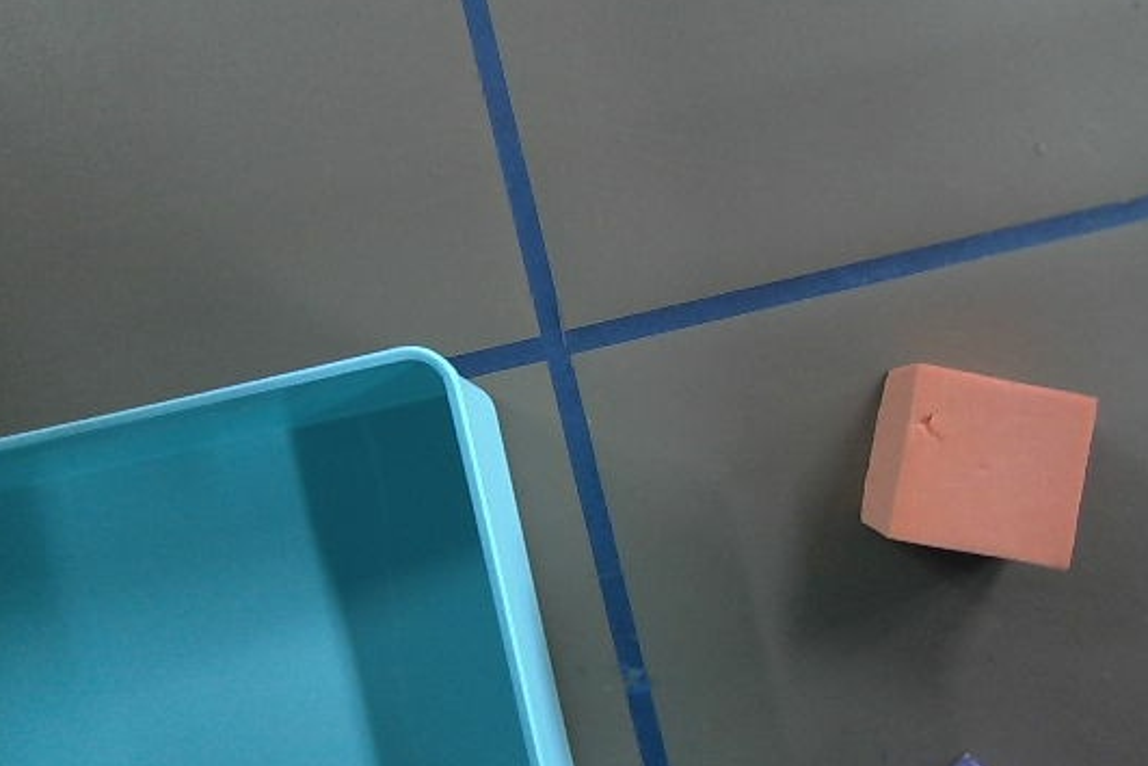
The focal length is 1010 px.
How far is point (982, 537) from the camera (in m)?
0.34
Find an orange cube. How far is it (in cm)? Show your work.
Position in the image: (980, 455)
Edges: (874, 445), (1083, 483)
Apparent size = √((1083 - 874)² + (483 - 445)²) = 212 px
Actual size ≈ 7.4 cm
Distance from the camera = focal length × actual size / apparent size = 1010 × 7.4 / 212 = 35.3 cm
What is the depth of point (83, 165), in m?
0.40
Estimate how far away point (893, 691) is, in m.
0.40
